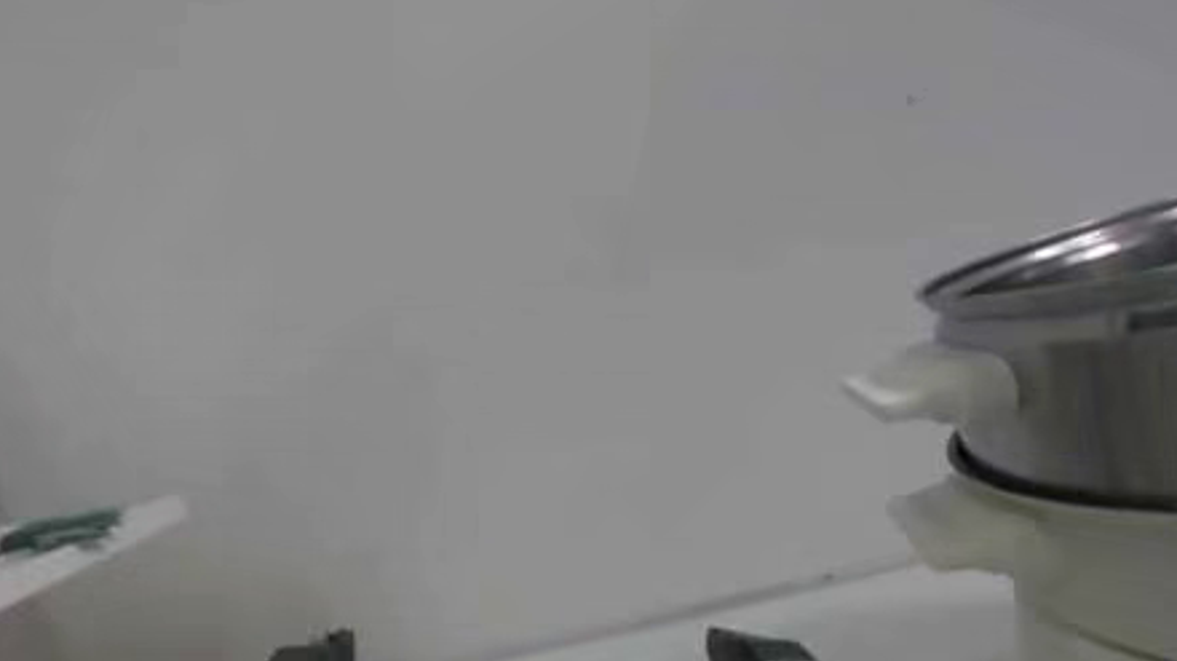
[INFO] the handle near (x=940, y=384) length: 6.4 cm
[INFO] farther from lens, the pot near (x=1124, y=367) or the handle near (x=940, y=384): The handle
